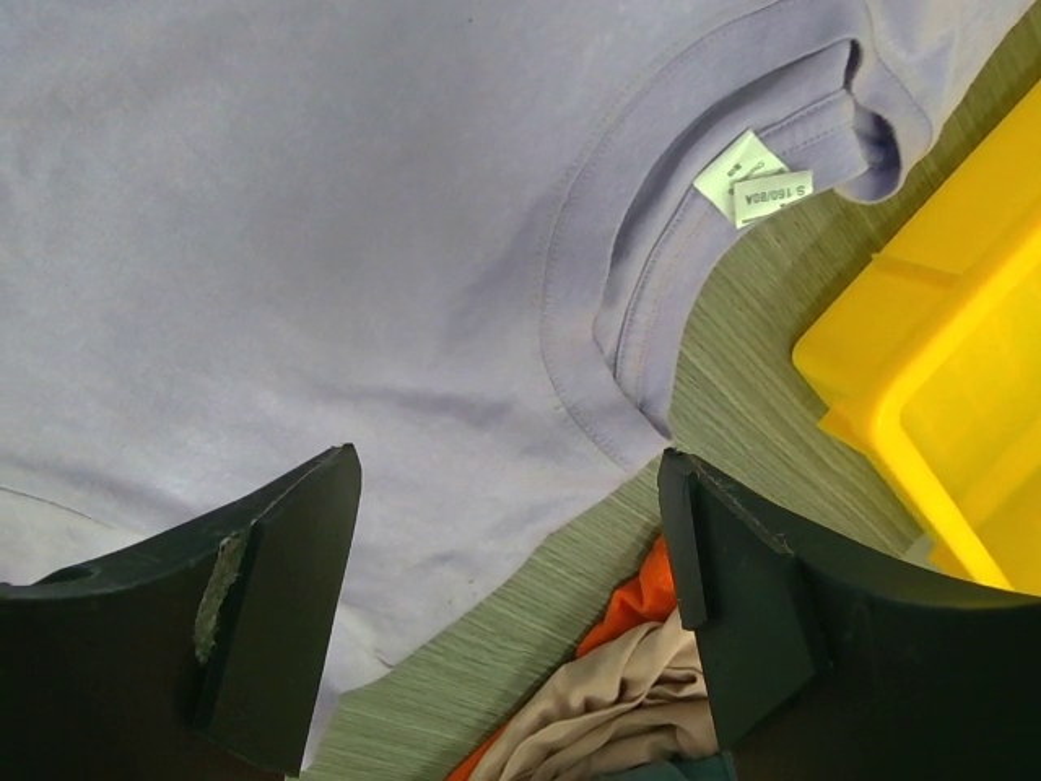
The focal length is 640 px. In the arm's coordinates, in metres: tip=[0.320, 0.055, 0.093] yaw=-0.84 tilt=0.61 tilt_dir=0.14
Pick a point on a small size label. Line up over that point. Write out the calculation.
Small size label: pixel (757, 196)
Where the gripper would land: (433, 363)
Gap right in the picture: about 0.103 m
Gap up in the picture: about 0.054 m
Picture right, in the arm's axes = (cos(yaw), sin(yaw)) = (cos(-0.84), sin(-0.84)) = (0.667, -0.745)
Picture up, in the arm's axes = (-sin(yaw), cos(yaw)) = (0.745, 0.667)
Move = gap right * picture right + gap up * picture up = 0.103 * (0.667, -0.745) + 0.054 * (0.745, 0.667) = (0.109, -0.041) m
New position = tip + move = (0.320, 0.055) + (0.109, -0.041) = (0.429, 0.014) m
Distance to move = sqrt(0.109^2 + (-0.041)^2) = 0.116 m
Lined up already (within 0.02 m)? 0.116 >= 0.02, so no
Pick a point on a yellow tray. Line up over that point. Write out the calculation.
Yellow tray: pixel (923, 358)
Where the gripper would land: (433, 363)
Gap right in the picture: about 0.152 m
Gap up in the picture: about 0.003 m
Picture right, in the arm's axes = (cos(yaw), sin(yaw)) = (cos(-0.84), sin(-0.84)) = (0.667, -0.745)
Picture up, in the arm's axes = (-sin(yaw), cos(yaw)) = (0.745, 0.667)
Move = gap right * picture right + gap up * picture up = 0.152 * (0.667, -0.745) + 0.003 * (0.745, 0.667) = (0.104, -0.111) m
New position = tip + move = (0.320, 0.055) + (0.104, -0.111) = (0.424, -0.056) m
Distance to move = sqrt(0.104^2 + (-0.111)^2) = 0.152 m
Lined up already (within 0.02 m)? 0.152 >= 0.02, so no
